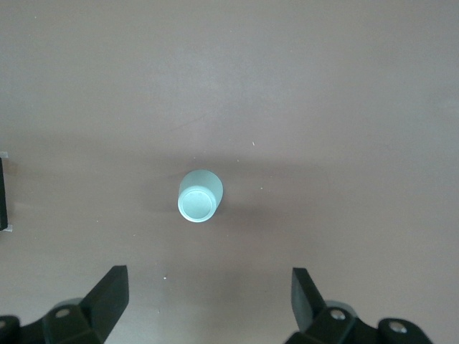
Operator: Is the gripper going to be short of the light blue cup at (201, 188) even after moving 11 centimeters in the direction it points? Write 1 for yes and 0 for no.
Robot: 1
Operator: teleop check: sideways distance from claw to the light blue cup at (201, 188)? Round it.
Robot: left by 3 centimeters
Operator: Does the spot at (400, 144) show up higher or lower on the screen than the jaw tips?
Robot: higher
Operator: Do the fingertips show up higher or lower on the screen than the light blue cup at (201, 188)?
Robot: lower
